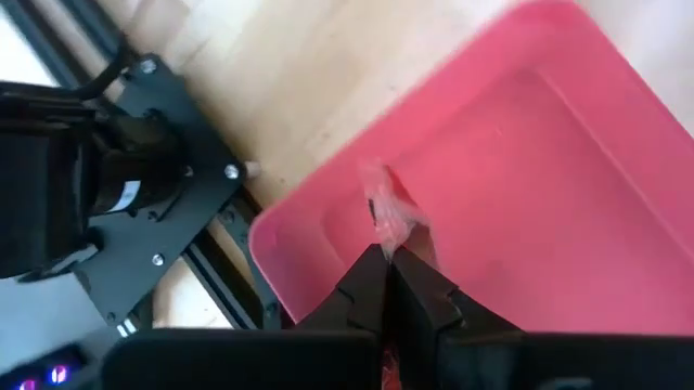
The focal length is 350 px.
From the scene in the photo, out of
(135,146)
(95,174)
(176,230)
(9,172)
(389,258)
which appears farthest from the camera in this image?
(176,230)

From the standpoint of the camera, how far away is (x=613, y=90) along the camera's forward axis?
0.560ft

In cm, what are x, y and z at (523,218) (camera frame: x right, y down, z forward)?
(9.8, 1.1, 19.9)

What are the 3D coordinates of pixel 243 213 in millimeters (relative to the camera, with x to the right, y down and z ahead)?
(-77, 11, 252)

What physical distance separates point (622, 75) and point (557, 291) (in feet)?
0.382

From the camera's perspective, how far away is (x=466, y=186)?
0.680 feet

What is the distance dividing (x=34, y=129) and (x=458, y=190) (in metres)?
0.212

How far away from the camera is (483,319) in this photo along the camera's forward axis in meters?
0.062

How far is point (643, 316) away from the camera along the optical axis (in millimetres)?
186

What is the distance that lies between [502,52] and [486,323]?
17.8 cm

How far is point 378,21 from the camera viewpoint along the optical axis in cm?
22.0

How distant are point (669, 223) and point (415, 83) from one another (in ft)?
0.503

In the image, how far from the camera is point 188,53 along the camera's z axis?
274 millimetres

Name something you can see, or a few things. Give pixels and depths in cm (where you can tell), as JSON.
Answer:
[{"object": "pink bin", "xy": [542, 195], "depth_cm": 19.4}, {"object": "small clear food packet", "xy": [387, 212]}]

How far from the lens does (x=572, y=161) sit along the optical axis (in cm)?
18.8

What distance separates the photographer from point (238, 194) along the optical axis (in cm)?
25.3

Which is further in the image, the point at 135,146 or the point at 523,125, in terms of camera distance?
the point at 135,146

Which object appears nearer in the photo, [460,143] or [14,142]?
[14,142]
